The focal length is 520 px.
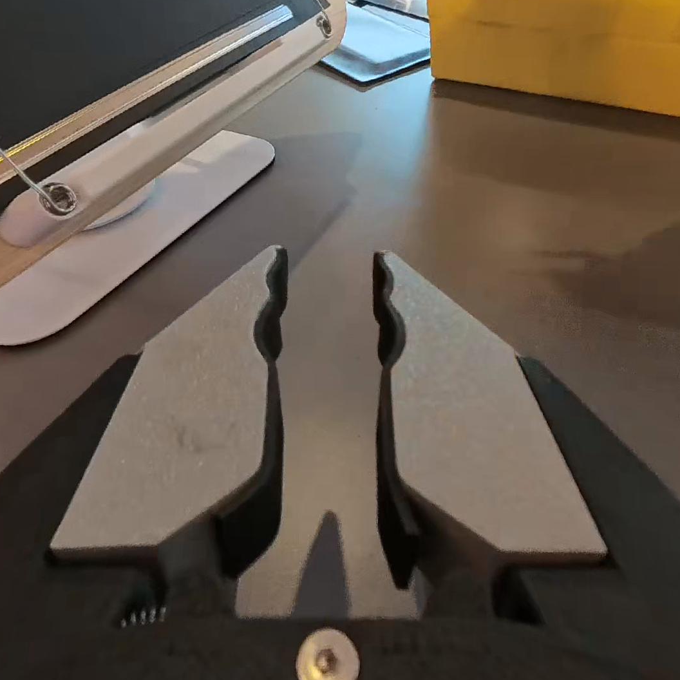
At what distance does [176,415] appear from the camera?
0.082 m

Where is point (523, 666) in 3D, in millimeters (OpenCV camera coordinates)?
(17, 31, 53)

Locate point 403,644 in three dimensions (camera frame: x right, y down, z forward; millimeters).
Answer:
(6, 30, 54)

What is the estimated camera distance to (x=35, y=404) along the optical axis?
23.4cm

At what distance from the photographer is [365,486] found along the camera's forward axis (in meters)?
0.199

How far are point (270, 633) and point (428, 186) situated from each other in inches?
12.22

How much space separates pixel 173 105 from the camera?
224 millimetres

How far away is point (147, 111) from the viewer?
0.698 ft

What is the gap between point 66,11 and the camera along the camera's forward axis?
19.3 centimetres

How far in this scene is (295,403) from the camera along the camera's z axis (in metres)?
0.226

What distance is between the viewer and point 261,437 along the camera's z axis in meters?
0.079

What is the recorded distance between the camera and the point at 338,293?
268 millimetres

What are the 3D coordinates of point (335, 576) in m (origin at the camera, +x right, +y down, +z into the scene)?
(-0.002, 0.077, 0.179)
